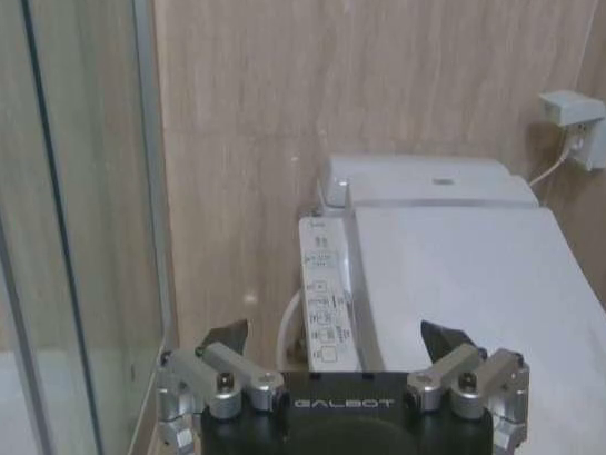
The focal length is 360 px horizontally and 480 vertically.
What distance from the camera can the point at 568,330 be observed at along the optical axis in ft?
1.710

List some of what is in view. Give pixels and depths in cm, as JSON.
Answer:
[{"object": "lid", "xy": [496, 313], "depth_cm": 53.4}]

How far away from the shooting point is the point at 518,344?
506 mm

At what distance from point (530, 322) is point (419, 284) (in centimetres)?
16.9

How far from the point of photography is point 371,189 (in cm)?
68.3

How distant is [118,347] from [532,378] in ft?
2.406

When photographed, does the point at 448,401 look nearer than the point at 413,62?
Yes

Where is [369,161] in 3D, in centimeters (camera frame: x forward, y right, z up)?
(80.0, 15.0, 11.0)

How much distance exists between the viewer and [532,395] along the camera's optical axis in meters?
0.458

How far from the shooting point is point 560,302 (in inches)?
21.66

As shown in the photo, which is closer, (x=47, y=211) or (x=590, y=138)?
(x=47, y=211)

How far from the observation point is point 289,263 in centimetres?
98.9

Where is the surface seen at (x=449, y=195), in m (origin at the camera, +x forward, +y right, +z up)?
(0.679, 0.282, 0.046)

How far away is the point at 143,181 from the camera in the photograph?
85.0cm

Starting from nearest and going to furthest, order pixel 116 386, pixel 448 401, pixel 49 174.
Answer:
pixel 448 401, pixel 49 174, pixel 116 386

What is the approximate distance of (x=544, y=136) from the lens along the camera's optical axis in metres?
0.965

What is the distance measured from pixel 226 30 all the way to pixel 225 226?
35.6cm

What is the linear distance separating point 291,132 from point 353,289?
1.291 ft
